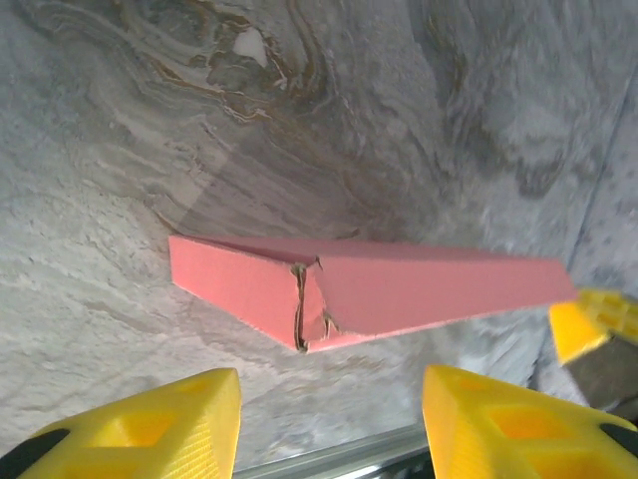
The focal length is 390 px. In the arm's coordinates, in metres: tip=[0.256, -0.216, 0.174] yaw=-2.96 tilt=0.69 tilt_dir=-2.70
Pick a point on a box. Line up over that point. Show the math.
Box: pixel (419, 289)
Going straight down, the gripper lands at: (147, 240)
Offset right in the image ≈ 0.071 m
Offset up in the image ≈ -0.005 m
Image right, in the arm's axes = (cos(yaw), sin(yaw)) = (cos(-2.96), sin(-2.96)) = (-0.984, -0.181)
Image up, in the arm's axes = (-sin(yaw), cos(yaw)) = (0.181, -0.984)
Move = offset right * image right + offset up * image up = 0.071 * (-0.984, -0.181) + (-0.005) * (0.181, -0.984) = (-0.071, -0.008) m
New position = tip + move = (0.256, -0.216) + (-0.071, -0.008) = (0.185, -0.224) m
Distance to move = sqrt((-0.071)^2 + (-0.008)^2) = 0.071 m
Lined up already (within 0.02 m)? 0.071 >= 0.02, so no
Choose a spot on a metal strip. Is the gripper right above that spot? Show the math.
Metal strip: pixel (329, 462)
Going straight down, the gripper lands at: (147, 240)
Offset right in the image ≈ 0.134 m
Offset up in the image ≈ -0.248 m
Image right, in the arm's axes = (cos(yaw), sin(yaw)) = (cos(-2.96), sin(-2.96)) = (-0.984, -0.181)
Image up, in the arm's axes = (-sin(yaw), cos(yaw)) = (0.181, -0.984)
Move = offset right * image right + offset up * image up = 0.134 * (-0.984, -0.181) + (-0.248) * (0.181, -0.984) = (-0.177, 0.220) m
New position = tip + move = (0.256, -0.216) + (-0.177, 0.220) = (0.079, 0.004) m
Distance to move = sqrt((-0.177)^2 + 0.220^2) = 0.282 m
Lined up (within 0.02 m)? 0.282 >= 0.02, so no
